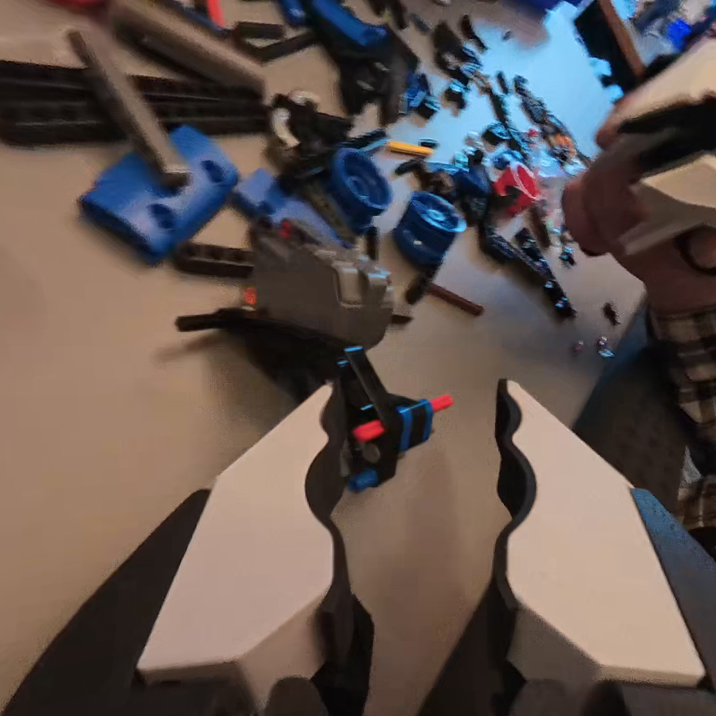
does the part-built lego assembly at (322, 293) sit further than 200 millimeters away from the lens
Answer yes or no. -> No.
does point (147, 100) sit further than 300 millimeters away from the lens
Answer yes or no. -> No.
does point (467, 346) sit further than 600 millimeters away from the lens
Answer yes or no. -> No.
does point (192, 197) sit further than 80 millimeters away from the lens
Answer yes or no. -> Yes.
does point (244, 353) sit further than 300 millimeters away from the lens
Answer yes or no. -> No.
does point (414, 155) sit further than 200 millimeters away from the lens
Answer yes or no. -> Yes.
